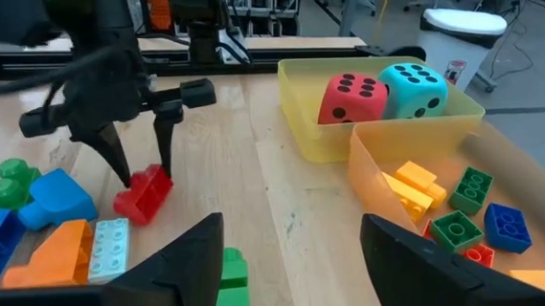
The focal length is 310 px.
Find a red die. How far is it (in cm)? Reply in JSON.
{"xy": [354, 99], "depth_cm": 38.9}
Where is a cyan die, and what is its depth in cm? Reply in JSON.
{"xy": [416, 85], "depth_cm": 41.8}
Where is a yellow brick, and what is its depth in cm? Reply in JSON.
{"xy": [539, 278], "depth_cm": 27.2}
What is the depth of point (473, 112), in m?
0.419
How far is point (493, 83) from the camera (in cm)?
238.5
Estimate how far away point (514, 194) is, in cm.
36.7
